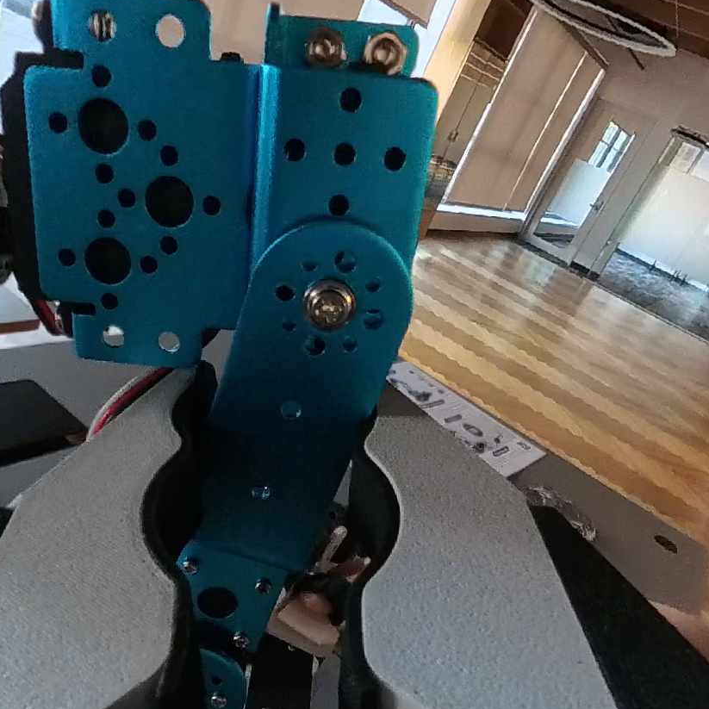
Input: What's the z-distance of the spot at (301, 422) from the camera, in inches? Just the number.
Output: 4.5
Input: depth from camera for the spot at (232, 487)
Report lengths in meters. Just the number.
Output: 0.119
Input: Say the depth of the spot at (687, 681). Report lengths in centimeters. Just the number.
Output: 7.1
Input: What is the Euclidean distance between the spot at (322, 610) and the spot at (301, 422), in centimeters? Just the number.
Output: 34.5
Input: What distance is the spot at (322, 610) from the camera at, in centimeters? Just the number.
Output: 42.4
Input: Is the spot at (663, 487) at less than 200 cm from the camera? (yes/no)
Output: No.
